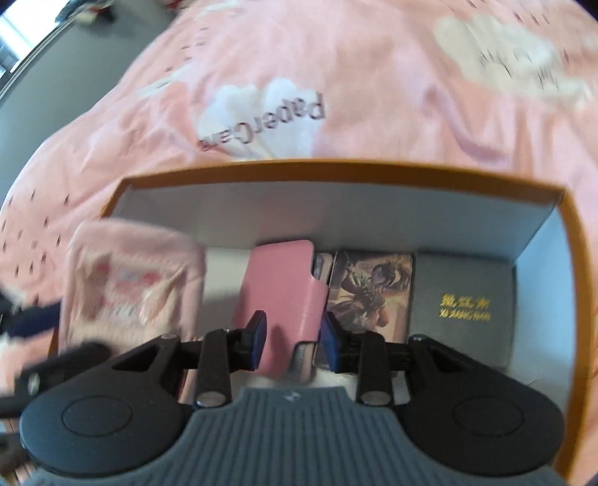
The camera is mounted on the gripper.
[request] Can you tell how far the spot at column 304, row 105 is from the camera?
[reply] About 22.6 cm.
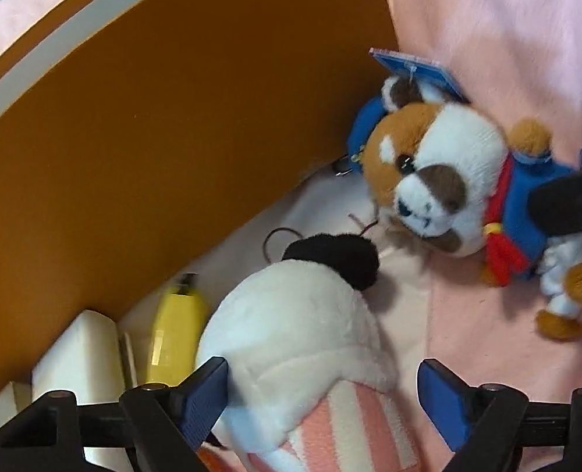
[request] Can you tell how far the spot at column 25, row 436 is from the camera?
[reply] About 7.2 cm.
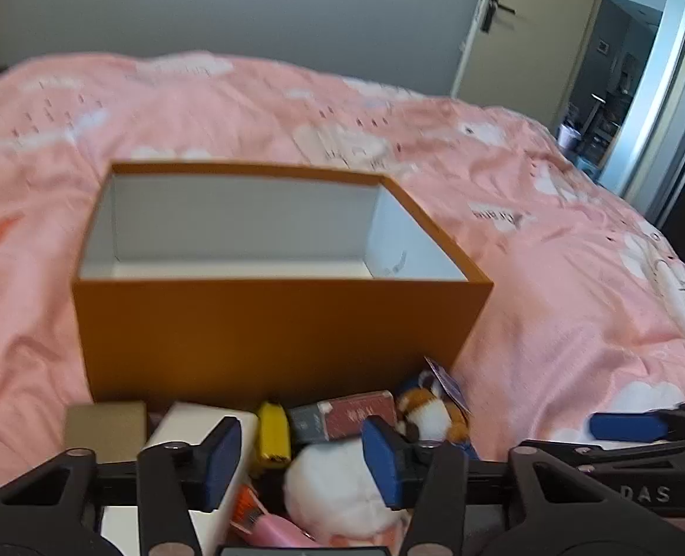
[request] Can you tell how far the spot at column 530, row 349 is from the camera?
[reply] About 36.0 cm.
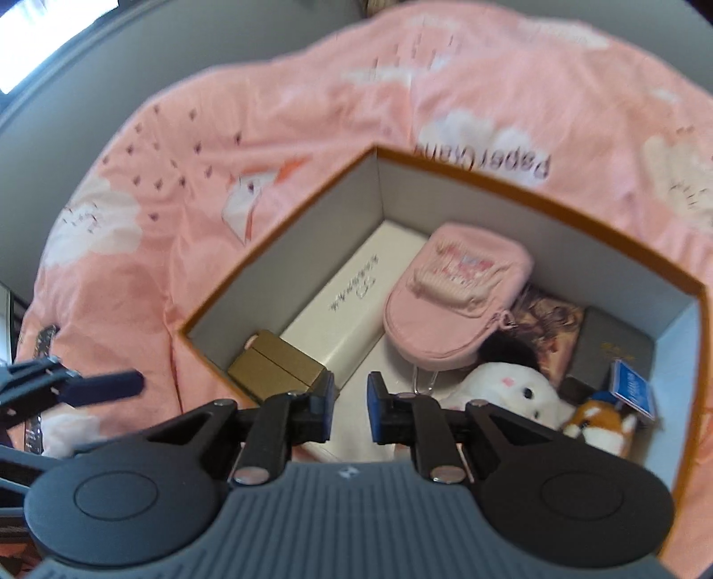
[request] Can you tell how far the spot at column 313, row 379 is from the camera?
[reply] About 21.2 cm.
